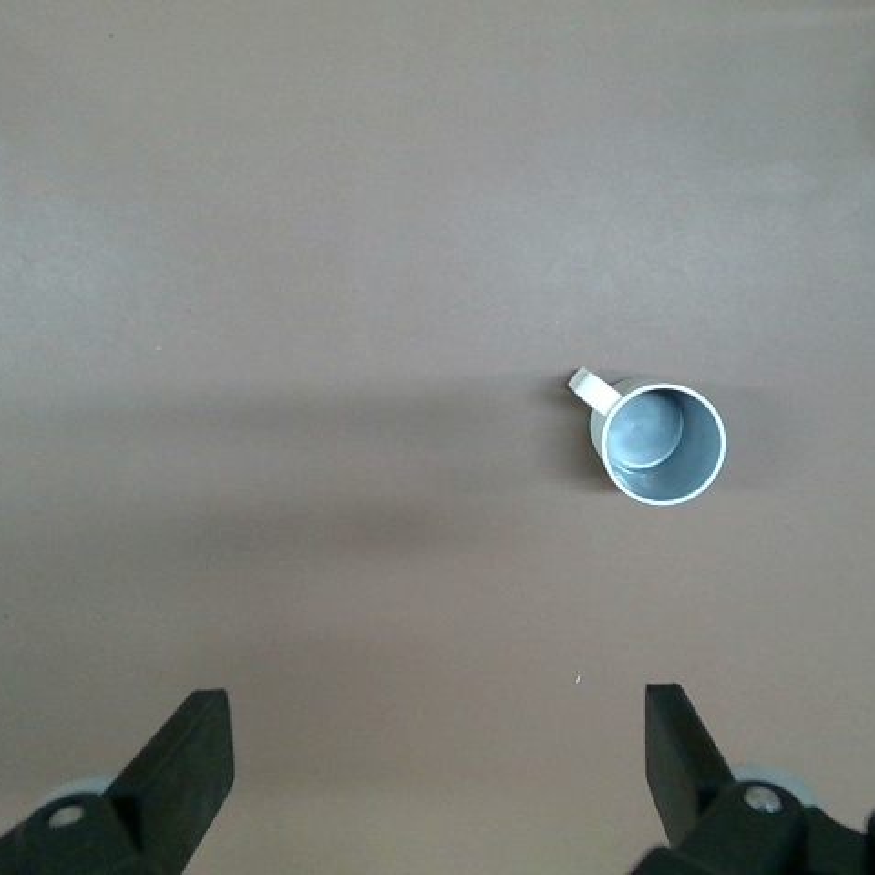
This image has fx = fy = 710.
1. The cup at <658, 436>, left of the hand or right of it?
Right
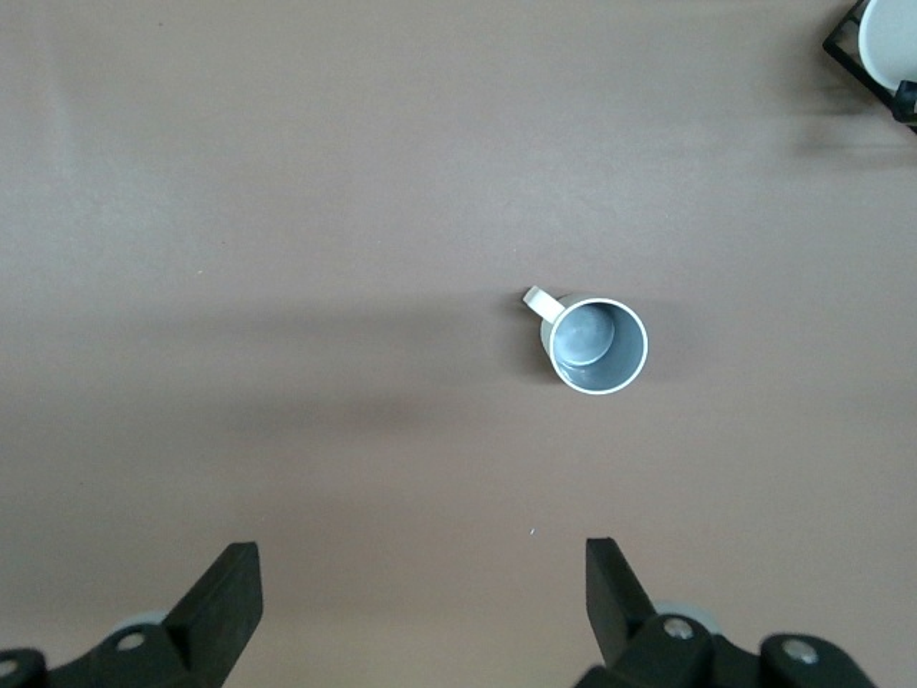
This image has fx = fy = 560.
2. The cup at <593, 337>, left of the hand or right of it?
Right
